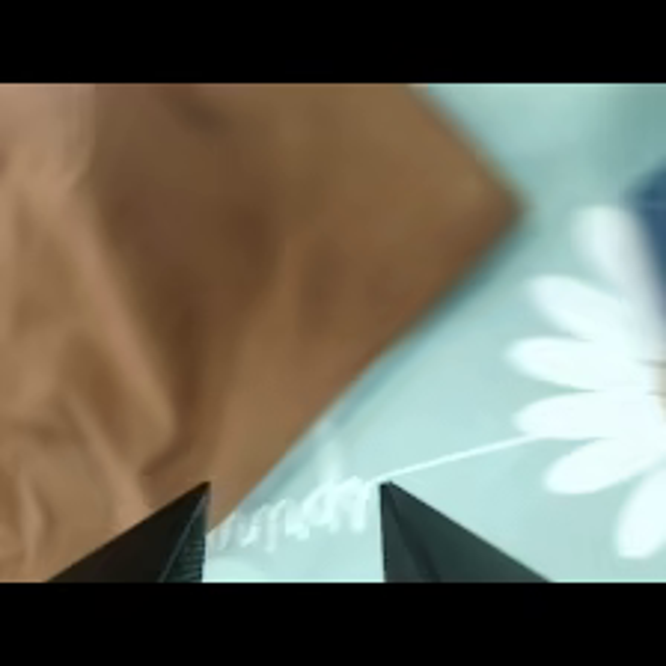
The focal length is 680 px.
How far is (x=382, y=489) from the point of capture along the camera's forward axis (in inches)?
7.59

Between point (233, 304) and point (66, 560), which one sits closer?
point (233, 304)

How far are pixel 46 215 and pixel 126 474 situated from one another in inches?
5.08

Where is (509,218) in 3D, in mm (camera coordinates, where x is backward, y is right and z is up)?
(-202, 65, 45)

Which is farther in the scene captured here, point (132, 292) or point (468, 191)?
point (132, 292)

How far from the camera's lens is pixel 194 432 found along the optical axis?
0.30 metres

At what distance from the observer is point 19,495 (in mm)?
370

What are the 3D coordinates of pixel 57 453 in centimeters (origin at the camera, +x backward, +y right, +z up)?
(-35.4, -12.0, -4.3)

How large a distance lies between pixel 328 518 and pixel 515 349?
108 millimetres

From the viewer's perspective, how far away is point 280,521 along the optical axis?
0.29m

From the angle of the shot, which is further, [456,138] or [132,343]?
[132,343]

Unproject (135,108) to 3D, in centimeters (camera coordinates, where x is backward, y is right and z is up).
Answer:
(-26.6, -6.0, 10.2)

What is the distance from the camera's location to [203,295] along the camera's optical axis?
0.905 ft

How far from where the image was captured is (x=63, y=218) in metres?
0.30

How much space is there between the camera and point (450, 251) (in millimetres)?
215

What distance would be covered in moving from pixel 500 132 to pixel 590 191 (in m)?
0.03

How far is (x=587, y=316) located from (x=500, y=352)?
0.092ft

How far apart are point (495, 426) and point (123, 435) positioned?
0.596ft

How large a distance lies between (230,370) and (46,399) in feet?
0.40

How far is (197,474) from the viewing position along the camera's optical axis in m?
0.31

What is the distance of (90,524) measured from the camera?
36.2 cm
